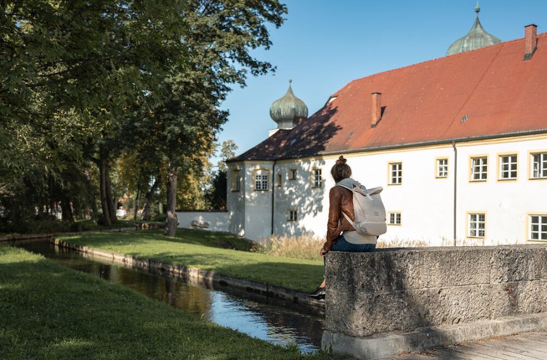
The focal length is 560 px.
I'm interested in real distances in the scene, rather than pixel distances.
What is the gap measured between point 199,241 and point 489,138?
18143 mm

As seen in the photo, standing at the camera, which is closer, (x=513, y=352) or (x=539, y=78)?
(x=513, y=352)

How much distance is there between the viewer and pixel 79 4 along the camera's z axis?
7480 mm

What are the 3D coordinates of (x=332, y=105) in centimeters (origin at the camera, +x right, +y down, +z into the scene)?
(416, -531, 3966)

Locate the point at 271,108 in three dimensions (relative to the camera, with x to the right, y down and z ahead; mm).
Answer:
(-163, -6387, 49688)

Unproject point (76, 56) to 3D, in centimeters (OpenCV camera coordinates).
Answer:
(-288, -182, 820)

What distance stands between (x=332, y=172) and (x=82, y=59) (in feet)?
13.6

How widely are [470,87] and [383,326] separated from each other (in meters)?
26.4

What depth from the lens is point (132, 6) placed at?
819 centimetres

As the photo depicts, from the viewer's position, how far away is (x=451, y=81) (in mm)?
31594

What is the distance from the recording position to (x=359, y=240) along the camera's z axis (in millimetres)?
6340

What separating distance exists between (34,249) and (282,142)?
20.7 m

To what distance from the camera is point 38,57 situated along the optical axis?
8320 mm

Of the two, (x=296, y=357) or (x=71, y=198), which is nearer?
(x=296, y=357)

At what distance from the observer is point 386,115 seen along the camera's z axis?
33.3 meters

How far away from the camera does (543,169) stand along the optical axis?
24016 millimetres

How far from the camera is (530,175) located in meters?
24.3

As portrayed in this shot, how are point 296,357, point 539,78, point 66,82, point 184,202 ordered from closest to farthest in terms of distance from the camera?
point 296,357
point 66,82
point 539,78
point 184,202

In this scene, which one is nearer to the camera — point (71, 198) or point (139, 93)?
point (139, 93)

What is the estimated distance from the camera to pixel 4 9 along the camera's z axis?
7.35 metres

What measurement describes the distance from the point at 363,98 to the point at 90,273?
2463 cm

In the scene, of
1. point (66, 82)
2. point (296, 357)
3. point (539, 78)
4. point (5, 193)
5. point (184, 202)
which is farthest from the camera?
point (184, 202)

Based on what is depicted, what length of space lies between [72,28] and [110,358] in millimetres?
4330
